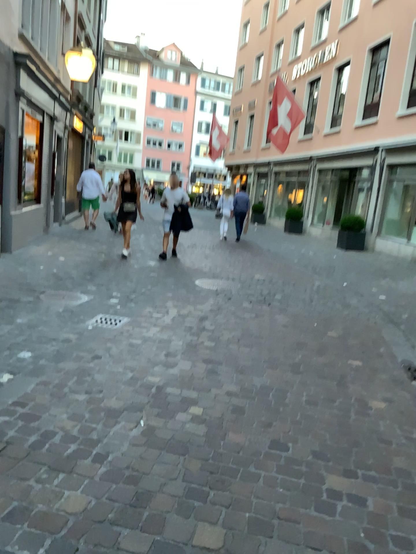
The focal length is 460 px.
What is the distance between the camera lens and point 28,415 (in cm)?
242

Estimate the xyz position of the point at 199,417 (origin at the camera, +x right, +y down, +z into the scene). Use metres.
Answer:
(-0.04, 0.82, 2.59)

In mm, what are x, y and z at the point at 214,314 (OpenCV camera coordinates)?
(75, 445, 4785)

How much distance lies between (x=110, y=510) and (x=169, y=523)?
0.76 feet

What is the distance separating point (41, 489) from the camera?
1.86m

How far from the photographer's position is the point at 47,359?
319 centimetres

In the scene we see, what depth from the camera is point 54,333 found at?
373 cm

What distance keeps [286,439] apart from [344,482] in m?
0.40

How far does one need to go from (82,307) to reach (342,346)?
2505mm

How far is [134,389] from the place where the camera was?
9.36 ft

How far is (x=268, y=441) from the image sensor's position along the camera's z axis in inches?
94.6

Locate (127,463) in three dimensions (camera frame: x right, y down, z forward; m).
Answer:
(-0.36, 0.87, 2.09)

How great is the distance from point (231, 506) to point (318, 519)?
35 centimetres

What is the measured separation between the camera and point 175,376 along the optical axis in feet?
10.2

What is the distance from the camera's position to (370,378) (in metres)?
3.46

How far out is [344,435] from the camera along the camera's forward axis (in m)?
2.57

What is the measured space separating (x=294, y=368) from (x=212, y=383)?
2.49ft
